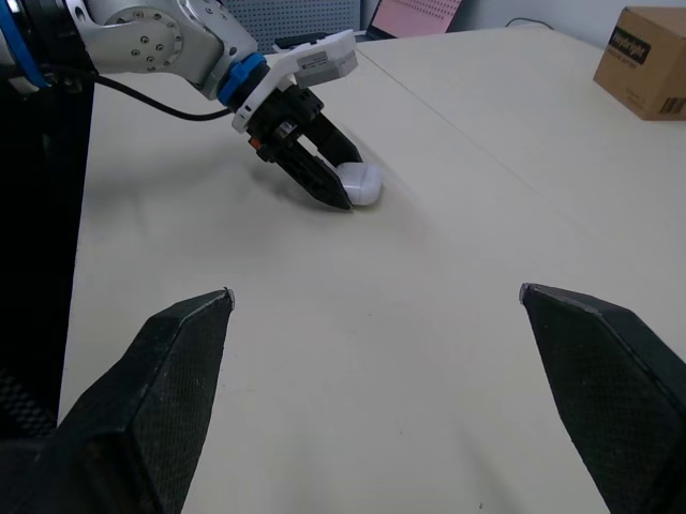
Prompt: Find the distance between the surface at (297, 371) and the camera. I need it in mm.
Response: approx. 239 mm

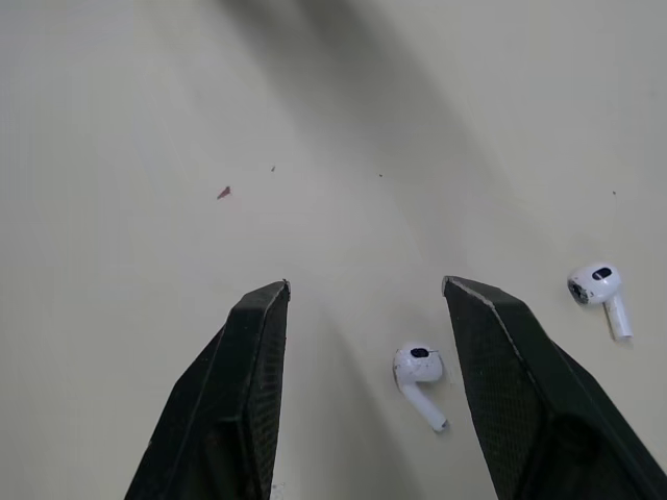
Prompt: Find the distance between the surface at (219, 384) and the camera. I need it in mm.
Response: approx. 64 mm

